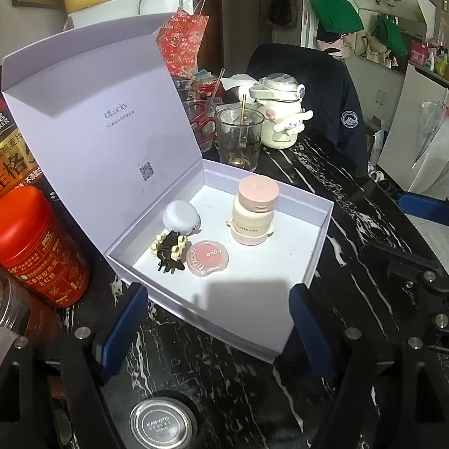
From the image, the width of the round pink blush compact @ (208, 256) is estimated at 0.055 m.
The round pink blush compact @ (208, 256) is at a depth of 0.308 m.
